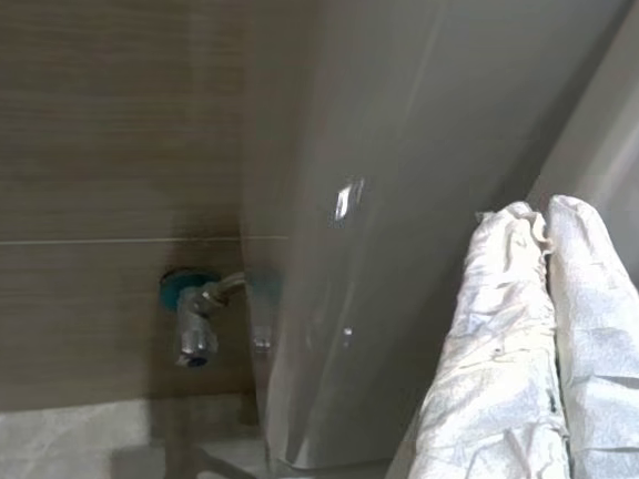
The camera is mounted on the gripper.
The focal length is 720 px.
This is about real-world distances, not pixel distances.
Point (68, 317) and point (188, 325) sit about 4.8 inches from each other.
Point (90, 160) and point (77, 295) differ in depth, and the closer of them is point (90, 160).
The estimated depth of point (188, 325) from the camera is 24.5 inches.
